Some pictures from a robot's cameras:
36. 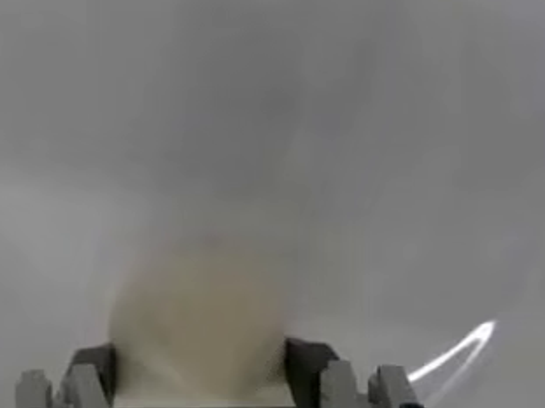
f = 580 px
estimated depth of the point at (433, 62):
10.4 inches
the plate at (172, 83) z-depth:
9.3 inches
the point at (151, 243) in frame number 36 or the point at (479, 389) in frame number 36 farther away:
the point at (479, 389) in frame number 36
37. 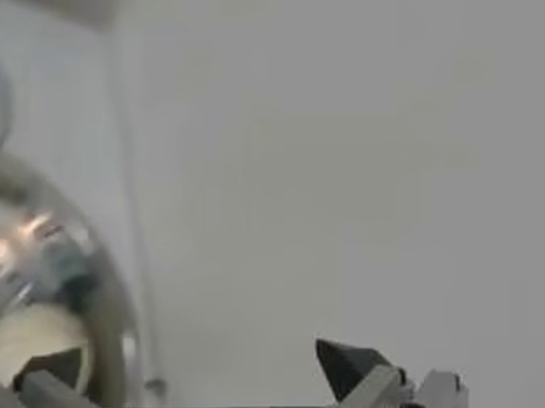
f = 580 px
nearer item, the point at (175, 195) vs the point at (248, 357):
the point at (248, 357)
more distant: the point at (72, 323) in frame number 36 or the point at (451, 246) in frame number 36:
the point at (451, 246) in frame number 36
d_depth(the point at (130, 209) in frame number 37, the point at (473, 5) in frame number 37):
10.8 inches
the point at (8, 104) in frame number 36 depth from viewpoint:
8.4 inches
